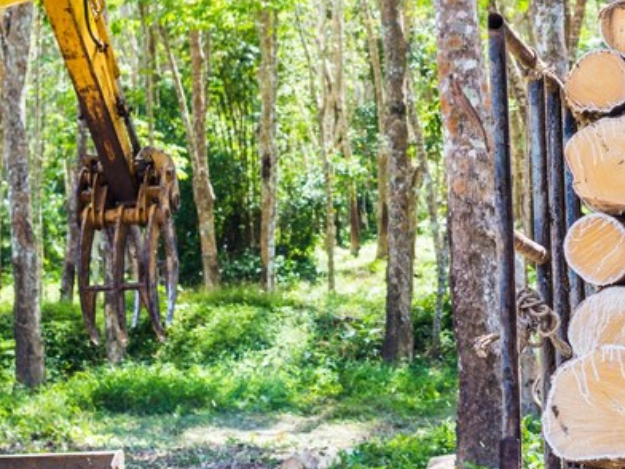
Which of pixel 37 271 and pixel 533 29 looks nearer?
pixel 533 29

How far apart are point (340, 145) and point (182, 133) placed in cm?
1382

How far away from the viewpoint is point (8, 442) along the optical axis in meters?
14.5

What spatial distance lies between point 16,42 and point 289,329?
21.1 ft

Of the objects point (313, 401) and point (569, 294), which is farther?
point (313, 401)

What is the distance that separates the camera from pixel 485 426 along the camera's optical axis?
1117 centimetres

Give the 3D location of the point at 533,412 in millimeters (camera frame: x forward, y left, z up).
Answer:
(14040, -1933, -1563)

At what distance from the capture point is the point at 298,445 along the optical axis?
14.4 metres

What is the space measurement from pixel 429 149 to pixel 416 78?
1730 millimetres

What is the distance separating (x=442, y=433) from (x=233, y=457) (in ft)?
5.70

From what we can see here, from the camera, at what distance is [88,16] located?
933 centimetres

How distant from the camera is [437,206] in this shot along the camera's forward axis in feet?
83.1

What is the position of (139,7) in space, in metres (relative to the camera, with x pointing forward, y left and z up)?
(26.50, 2.77, 3.67)

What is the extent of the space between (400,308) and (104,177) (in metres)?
11.5

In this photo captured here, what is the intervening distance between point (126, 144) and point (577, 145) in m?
4.13

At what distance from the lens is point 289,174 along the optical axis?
36385mm

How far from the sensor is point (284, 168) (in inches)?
1439

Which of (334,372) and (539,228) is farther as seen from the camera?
(334,372)

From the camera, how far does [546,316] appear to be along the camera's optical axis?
5.98 m

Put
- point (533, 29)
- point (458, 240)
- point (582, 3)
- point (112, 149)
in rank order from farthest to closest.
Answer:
point (582, 3) > point (533, 29) > point (458, 240) > point (112, 149)

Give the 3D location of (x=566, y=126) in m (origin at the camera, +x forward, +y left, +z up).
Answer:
(6.27, -1.00, 0.42)

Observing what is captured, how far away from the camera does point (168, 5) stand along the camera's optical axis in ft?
83.3

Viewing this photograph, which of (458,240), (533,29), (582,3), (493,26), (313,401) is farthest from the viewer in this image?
(582,3)
